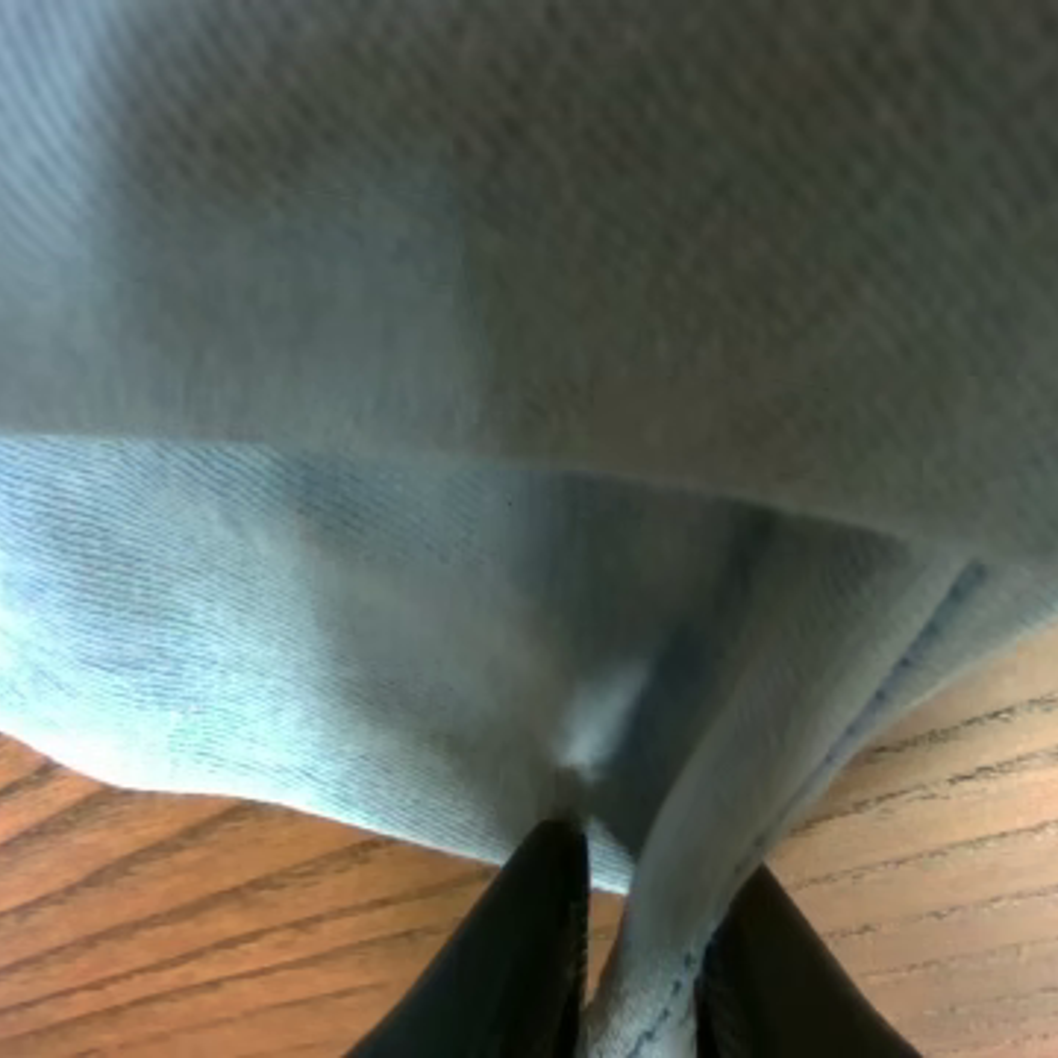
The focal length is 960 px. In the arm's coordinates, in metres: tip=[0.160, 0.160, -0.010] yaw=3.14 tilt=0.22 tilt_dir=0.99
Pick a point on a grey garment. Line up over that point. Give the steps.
Grey garment: at (571, 368)
Spot straight below the gripper: (630, 875)
Error right in the picture ~ -0.001 m
Error up in the picture ~ 0.062 m
Picture right, in the arm's axes = (cos(yaw), sin(yaw)) = (cos(3.14), sin(3.14)) = (-1.000, 0.002)
Picture up, in the arm's axes = (-sin(yaw), cos(yaw)) = (-0.002, -1.000)
Move = error right * picture right + error up * picture up = -0.001 * (-1.000, 0.002) + 0.062 * (-0.002, -1.000) = (0.001, -0.062) m
Goal = tip + move = (0.160, 0.160) + (0.001, -0.062) = (0.161, 0.098) m
Distance to move = sqrt(0.001**2 + (-0.062)**2) = 0.062 m
Lined up before moving (within 0.02 m)? 0.062 >= 0.02, so no
